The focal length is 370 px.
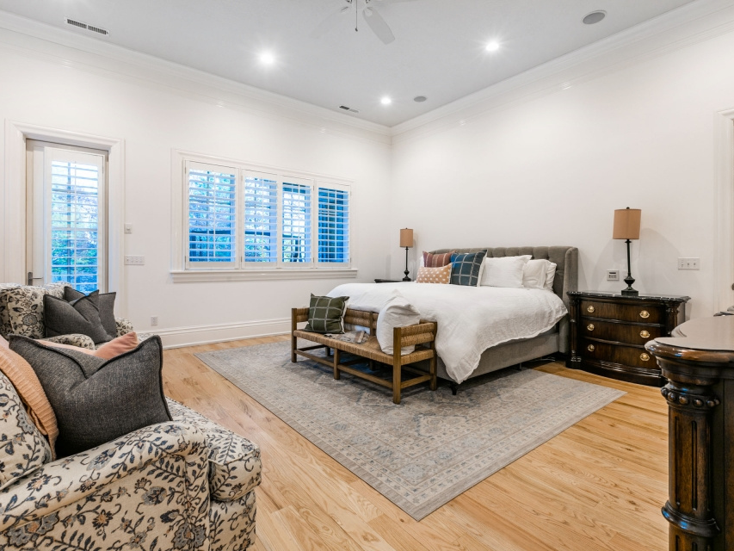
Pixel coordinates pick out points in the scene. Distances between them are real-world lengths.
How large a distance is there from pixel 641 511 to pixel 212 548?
169cm

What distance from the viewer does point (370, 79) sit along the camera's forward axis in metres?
4.67

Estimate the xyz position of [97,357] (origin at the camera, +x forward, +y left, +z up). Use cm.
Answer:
(104, 77, -23)

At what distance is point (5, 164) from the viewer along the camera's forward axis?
11.2ft

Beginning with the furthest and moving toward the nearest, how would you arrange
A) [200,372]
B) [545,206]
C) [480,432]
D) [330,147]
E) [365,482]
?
[330,147] > [545,206] > [200,372] > [480,432] > [365,482]

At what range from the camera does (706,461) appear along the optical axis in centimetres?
84

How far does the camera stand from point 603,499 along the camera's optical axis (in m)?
1.66

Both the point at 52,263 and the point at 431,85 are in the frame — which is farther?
the point at 431,85

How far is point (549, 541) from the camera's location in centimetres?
141

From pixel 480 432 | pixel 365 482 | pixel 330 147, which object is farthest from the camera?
pixel 330 147

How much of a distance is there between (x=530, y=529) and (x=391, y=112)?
557 cm

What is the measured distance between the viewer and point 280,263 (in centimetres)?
526

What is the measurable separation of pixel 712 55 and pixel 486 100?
2.28 meters

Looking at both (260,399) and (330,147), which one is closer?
(260,399)

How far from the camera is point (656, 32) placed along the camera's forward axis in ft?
11.7

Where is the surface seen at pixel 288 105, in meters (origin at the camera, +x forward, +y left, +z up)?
(5.23, 1.12, 2.42)

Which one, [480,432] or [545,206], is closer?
[480,432]

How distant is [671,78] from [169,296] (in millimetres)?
5688

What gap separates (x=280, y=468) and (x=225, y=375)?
5.56 feet

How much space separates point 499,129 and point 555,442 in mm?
4034

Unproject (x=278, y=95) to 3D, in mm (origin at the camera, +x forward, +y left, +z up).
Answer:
(5088, 1231, 2483)

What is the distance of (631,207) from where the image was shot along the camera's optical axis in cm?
379

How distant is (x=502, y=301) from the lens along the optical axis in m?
3.30
